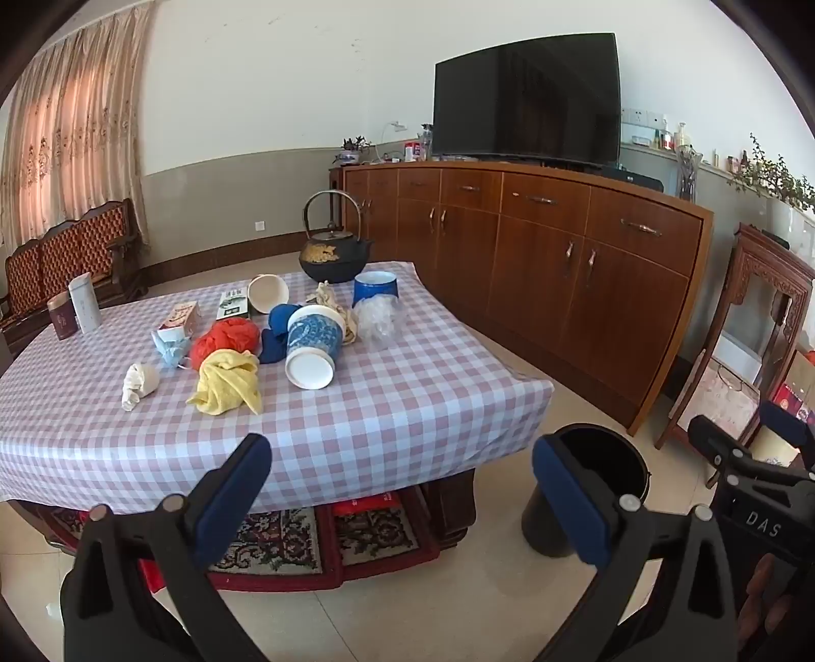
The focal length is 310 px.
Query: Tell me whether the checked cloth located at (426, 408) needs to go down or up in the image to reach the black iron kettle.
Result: Up
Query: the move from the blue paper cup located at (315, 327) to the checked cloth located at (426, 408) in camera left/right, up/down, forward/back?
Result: Right 12.1 centimeters, down 8.5 centimeters and back 2.2 centimeters
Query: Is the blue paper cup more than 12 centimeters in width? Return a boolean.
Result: False
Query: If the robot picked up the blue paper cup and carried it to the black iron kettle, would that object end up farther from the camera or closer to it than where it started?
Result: Farther
